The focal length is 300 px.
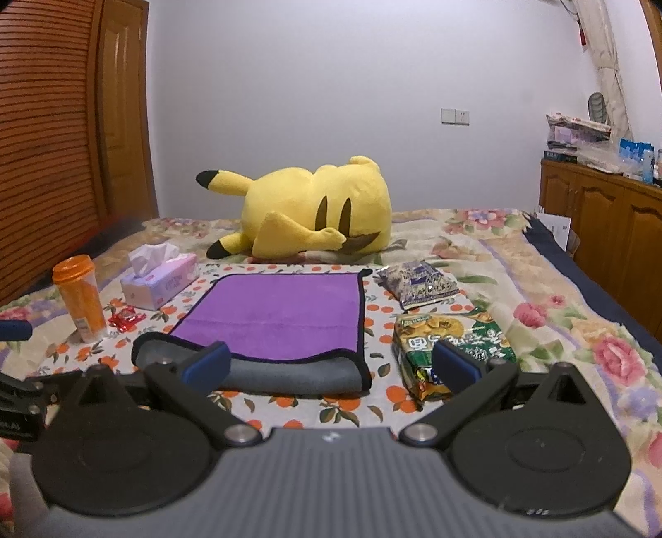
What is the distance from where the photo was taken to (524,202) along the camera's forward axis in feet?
5.411

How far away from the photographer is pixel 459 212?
3.317ft

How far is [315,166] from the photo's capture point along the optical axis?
174.4cm

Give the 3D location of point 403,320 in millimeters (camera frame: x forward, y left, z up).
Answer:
(382, -90, -64)

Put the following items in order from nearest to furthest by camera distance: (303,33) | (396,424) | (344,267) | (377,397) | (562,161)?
(396,424)
(377,397)
(344,267)
(562,161)
(303,33)

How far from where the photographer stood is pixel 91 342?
39.3cm

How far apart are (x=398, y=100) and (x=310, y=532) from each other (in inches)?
72.82

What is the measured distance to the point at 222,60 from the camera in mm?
1513

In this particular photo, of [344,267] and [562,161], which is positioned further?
[562,161]

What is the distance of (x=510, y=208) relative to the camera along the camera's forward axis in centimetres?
167.8

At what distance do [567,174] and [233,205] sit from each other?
80.15 inches

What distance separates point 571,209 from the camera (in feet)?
4.131

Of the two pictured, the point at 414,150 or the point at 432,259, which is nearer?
the point at 432,259

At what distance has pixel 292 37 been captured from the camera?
142.9cm

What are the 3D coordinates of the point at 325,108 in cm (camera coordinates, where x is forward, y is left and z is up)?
(160.1, 4.4, 94.0)

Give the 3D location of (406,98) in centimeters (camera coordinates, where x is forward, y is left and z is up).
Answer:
(152.2, -42.1, 98.6)

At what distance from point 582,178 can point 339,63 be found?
1.473m

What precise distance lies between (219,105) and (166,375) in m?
2.010

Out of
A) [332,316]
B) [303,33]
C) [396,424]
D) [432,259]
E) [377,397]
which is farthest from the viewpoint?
[303,33]

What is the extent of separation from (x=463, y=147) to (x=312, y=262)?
137.1 centimetres

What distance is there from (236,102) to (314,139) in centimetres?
56.4

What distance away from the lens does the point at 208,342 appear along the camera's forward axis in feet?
1.346

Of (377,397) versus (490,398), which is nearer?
(490,398)
